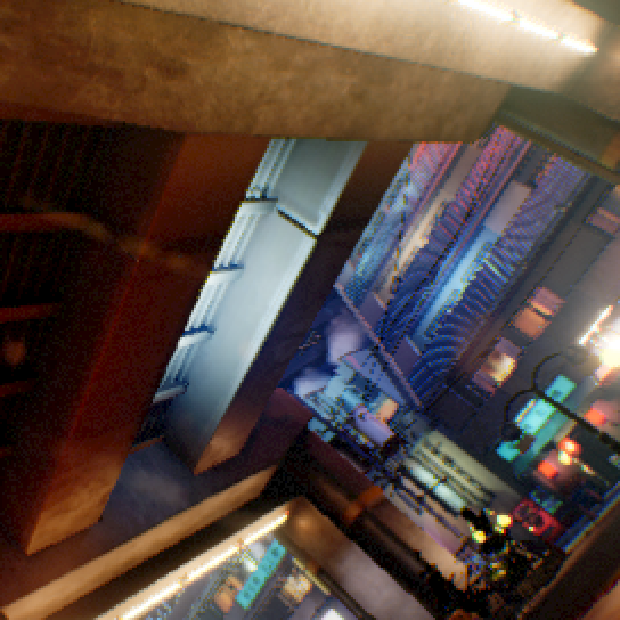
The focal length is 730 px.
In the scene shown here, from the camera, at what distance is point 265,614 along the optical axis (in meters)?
42.6

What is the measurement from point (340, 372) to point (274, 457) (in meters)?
18.4

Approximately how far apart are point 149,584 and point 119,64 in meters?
12.9

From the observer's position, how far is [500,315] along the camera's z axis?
33.0 metres

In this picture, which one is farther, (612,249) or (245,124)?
(612,249)

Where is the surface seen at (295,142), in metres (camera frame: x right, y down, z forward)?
(-0.46, -3.45, 15.70)

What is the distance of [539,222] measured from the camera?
101 feet

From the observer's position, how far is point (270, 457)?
20685 millimetres

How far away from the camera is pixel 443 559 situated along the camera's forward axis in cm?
2170

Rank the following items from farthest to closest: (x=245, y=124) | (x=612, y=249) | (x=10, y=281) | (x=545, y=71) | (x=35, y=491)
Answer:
(x=612, y=249)
(x=545, y=71)
(x=35, y=491)
(x=10, y=281)
(x=245, y=124)

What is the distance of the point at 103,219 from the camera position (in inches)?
448

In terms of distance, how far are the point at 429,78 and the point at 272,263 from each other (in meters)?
5.06

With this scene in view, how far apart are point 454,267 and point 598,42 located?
18966mm

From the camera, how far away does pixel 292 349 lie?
18696mm

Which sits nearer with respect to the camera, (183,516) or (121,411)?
(121,411)

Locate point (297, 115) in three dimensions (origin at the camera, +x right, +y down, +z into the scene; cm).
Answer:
(-28, -271, 1062)

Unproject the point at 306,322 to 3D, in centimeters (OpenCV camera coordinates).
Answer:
(-24, 34, 1827)

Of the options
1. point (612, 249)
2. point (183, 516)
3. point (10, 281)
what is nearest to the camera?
point (10, 281)

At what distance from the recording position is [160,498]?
1718 cm

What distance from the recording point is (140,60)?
26.0ft

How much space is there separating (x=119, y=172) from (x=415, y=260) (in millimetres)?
26428

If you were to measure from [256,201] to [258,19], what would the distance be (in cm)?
777

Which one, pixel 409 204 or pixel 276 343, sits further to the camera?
pixel 409 204
